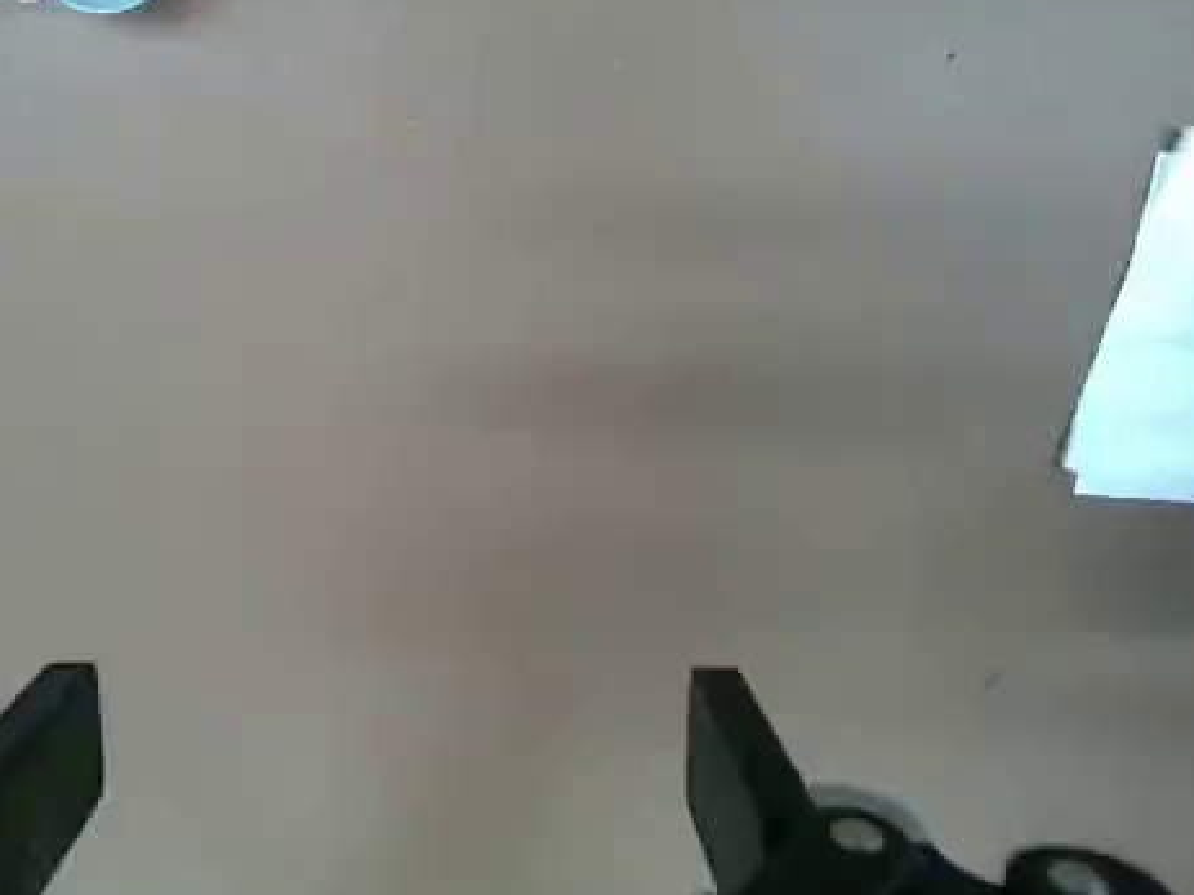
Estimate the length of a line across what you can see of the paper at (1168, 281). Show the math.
True size: about 21.3 cm
Edge pixels: (1168, 153), (1168, 499)
Size in the image = 499 - 153 = 346 px
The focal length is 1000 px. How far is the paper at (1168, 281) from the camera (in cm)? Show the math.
Distance = focal length * true size / size in the image = 1000 * 21.3 / 346 = 61.6 cm
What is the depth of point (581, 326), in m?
0.581
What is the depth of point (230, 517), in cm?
60.2
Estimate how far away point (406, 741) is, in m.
0.642
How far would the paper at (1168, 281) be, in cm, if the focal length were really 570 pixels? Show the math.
Distance = focal length * true size / size in the image = 570 * 21.3 / 346 = 35.1 cm
